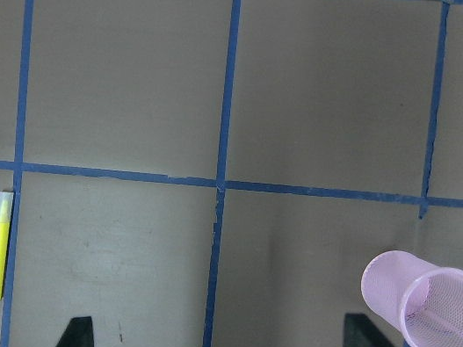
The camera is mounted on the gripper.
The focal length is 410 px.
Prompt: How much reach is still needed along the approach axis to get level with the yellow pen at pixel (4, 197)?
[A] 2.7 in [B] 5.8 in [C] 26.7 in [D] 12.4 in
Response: D

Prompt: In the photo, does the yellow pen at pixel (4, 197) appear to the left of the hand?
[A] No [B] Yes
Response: B

